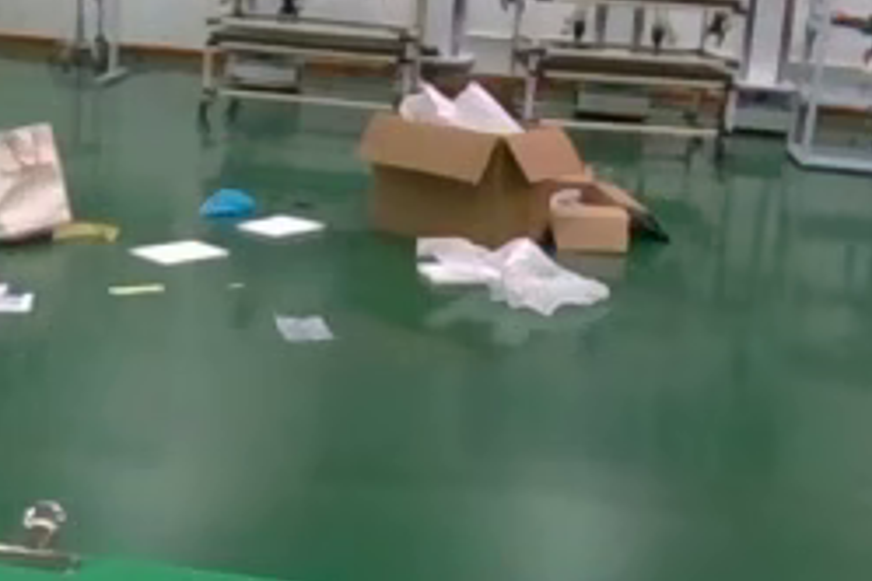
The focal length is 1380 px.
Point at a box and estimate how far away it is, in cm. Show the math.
Position in the image: (446, 183)
Endpoints: (373, 172), (550, 191)
Span in pixels = √((550 − 373)² + (191 − 172)²) = 178 px
Actual span ≈ 59.5 cm
Distance = focal length × actual span / span in pixels = 1380 × 59.5 / 178 = 461.3 cm
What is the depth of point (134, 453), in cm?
291.7
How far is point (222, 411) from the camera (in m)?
3.160
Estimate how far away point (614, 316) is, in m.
3.941
